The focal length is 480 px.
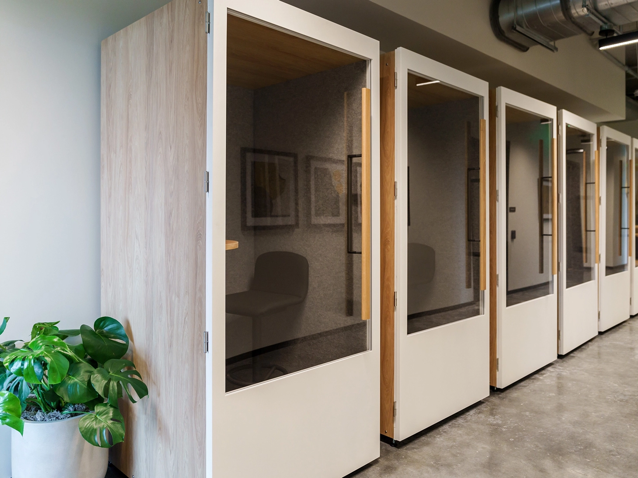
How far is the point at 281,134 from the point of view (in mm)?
2052

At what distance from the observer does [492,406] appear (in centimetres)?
325

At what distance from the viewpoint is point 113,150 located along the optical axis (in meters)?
2.32

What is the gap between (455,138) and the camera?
3027 mm

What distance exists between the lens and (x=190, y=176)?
73.7 inches

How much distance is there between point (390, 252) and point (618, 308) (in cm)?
440

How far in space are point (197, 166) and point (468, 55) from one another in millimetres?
2789

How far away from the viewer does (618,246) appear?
5.52m

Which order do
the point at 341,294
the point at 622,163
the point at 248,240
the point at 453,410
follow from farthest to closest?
1. the point at 622,163
2. the point at 453,410
3. the point at 341,294
4. the point at 248,240

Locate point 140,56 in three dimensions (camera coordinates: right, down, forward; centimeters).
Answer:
(-80, -81, 213)

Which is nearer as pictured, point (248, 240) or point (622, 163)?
point (248, 240)

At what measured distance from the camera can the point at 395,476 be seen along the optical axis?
7.70 ft

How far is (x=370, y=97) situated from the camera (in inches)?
94.2

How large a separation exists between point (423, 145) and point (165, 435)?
2038 mm

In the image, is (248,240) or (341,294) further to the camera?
(341,294)

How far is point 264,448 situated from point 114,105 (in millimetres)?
1726

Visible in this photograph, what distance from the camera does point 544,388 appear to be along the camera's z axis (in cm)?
360

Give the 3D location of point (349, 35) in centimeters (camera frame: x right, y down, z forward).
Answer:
(15, -98, 228)

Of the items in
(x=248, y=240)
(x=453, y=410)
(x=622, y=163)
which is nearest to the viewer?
(x=248, y=240)

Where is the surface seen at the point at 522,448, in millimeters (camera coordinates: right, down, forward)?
(1141, 1176, 2665)

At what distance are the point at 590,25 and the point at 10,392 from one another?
4.54 meters

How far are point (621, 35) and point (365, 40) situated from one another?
338cm

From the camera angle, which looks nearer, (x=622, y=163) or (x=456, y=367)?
(x=456, y=367)
